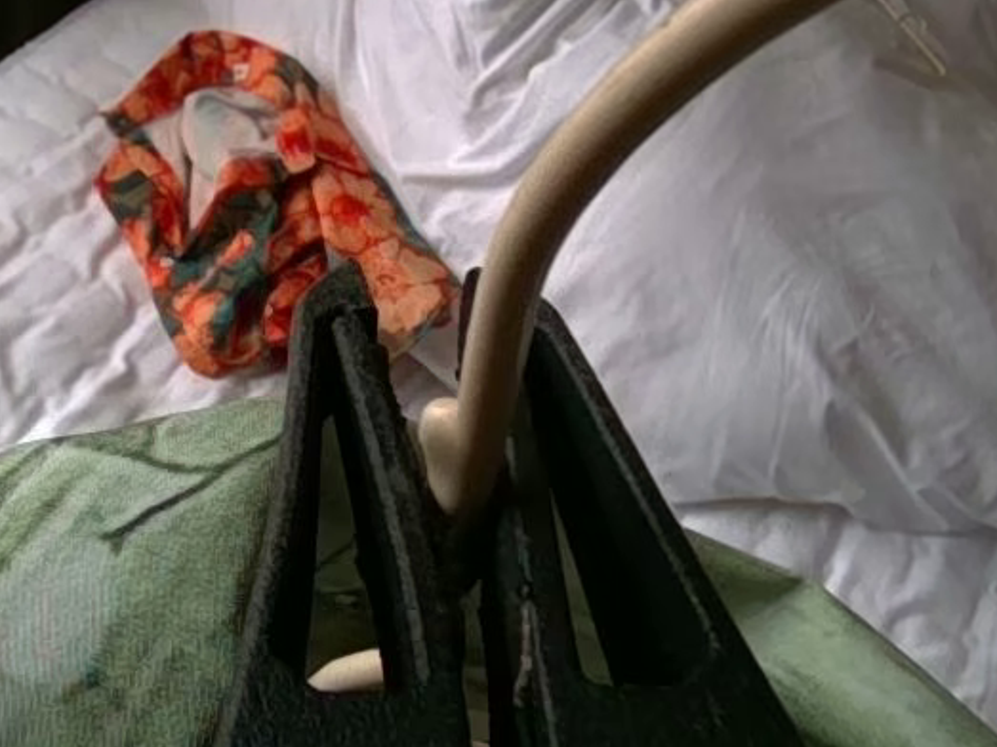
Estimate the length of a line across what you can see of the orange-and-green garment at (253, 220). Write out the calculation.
Actual size ≈ 23.3 cm
Opposite edges: (149, 290), (361, 148)
Size in the image = √((361 - 149)² + (290 - 148)²) = 255 px
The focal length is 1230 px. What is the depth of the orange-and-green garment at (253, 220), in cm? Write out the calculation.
Depth = focal length × actual size / size in the image = 1230 × 23.3 / 255 = 112.4 cm
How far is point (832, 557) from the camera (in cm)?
104.8
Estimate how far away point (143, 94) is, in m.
1.241
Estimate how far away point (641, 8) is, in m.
1.009
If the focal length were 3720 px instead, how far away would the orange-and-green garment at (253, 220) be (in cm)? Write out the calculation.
Depth = focal length × actual size / size in the image = 3720 × 23.3 / 255 = 339.9 cm
